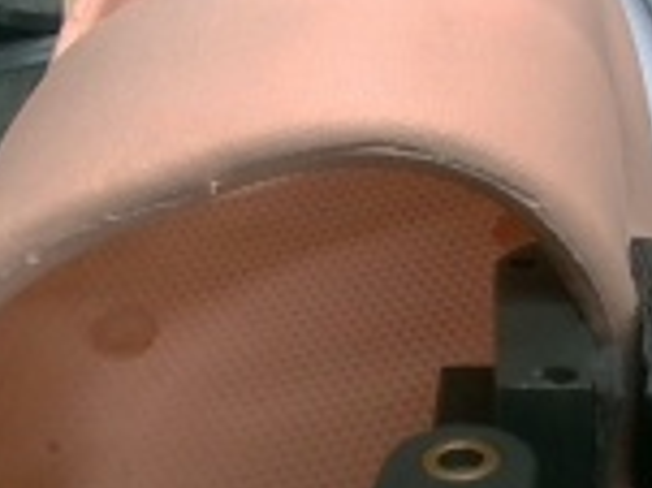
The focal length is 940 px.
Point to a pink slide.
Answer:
(274, 205)

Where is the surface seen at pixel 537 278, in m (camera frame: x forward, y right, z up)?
(0.101, 0.023, -0.004)

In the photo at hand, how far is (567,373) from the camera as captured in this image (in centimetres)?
8.2

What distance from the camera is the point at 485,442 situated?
75 millimetres

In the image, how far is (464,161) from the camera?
3.79 inches

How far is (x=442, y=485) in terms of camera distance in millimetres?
71

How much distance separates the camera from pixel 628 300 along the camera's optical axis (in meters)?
0.10

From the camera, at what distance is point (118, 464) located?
14.3cm

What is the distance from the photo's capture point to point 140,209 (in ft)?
0.32

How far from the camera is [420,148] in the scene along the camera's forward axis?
0.10 meters

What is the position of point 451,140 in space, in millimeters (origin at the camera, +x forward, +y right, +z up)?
(96, 13, 10)
